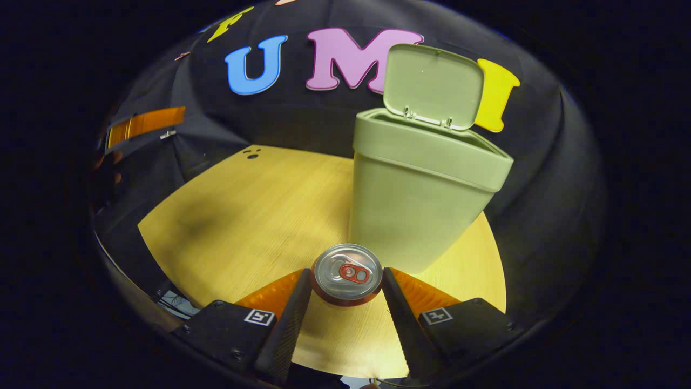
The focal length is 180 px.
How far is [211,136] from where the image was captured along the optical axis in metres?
0.61

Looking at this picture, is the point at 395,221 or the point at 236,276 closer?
the point at 395,221

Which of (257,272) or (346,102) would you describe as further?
(346,102)

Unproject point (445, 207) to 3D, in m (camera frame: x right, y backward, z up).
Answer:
(0.117, -0.182, -0.010)

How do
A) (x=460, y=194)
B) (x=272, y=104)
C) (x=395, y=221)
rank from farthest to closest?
(x=272, y=104) > (x=395, y=221) > (x=460, y=194)

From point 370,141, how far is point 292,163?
0.52 meters

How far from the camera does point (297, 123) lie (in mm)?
594

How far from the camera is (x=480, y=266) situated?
0.950ft

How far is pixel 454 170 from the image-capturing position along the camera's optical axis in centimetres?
14.9

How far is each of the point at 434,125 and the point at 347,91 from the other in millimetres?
309

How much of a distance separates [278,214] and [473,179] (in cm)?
40.6

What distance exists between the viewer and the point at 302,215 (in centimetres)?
41.3

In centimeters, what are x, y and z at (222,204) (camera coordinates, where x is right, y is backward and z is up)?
(-36.6, -41.9, -1.4)

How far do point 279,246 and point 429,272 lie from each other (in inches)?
12.41

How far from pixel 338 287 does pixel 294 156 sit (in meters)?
0.66

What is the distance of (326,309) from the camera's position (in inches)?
9.09

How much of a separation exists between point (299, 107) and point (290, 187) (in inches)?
13.14

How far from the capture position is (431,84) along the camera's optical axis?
224 mm

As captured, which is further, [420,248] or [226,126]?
[226,126]

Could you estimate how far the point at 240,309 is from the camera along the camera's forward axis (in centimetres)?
6.0

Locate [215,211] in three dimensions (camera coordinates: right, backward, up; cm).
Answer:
(-37.2, -39.3, -3.6)

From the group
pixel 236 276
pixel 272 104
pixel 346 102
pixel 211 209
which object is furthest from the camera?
pixel 272 104

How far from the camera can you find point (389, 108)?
0.30 m
